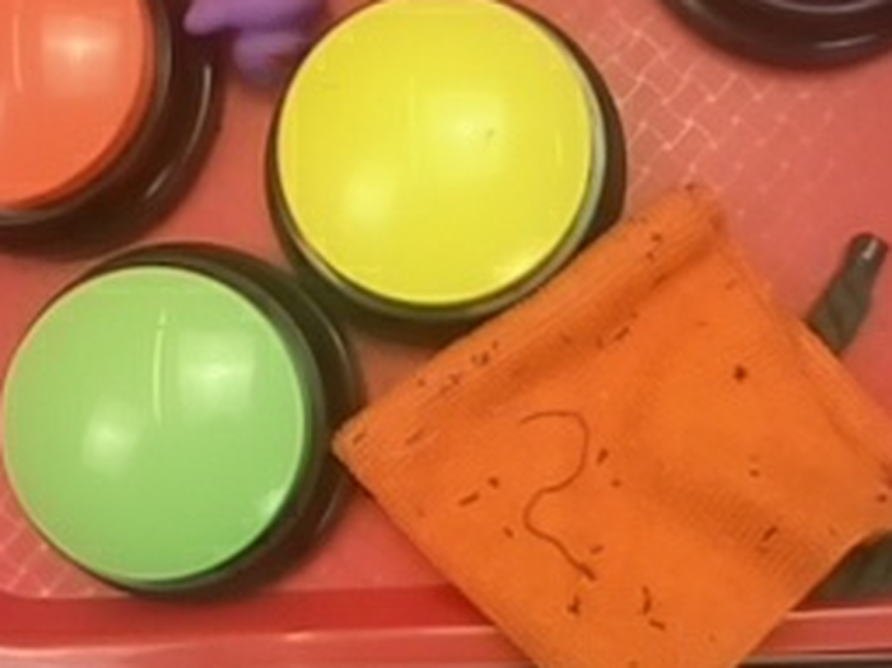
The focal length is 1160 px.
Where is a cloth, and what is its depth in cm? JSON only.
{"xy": [624, 449], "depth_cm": 26.9}
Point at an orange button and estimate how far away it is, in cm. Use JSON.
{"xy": [1, 57], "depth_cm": 25.1}
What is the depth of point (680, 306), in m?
0.271
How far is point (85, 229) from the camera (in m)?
0.276
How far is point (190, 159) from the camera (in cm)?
27.9
